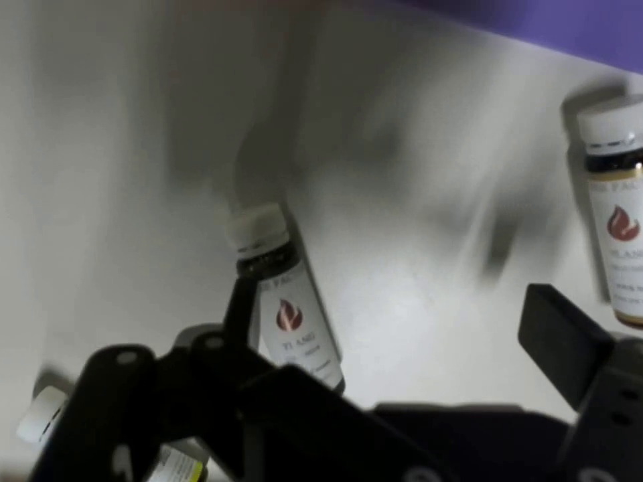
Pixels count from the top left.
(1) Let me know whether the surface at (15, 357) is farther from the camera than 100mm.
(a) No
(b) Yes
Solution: b
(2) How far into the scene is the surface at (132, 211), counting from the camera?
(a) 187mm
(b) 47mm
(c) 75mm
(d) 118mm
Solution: a
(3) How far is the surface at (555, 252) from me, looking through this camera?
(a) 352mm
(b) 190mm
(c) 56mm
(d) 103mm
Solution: b
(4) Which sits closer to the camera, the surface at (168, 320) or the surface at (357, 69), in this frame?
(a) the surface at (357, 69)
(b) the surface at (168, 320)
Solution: a
